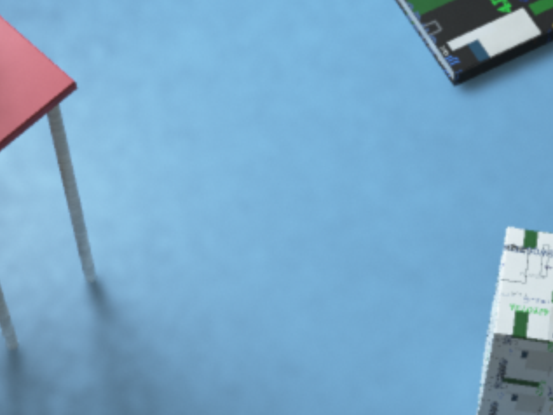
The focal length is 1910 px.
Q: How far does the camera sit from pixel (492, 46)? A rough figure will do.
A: ~1274 mm
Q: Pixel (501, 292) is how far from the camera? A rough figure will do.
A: ~1036 mm
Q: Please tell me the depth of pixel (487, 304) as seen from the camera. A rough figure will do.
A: ~1199 mm
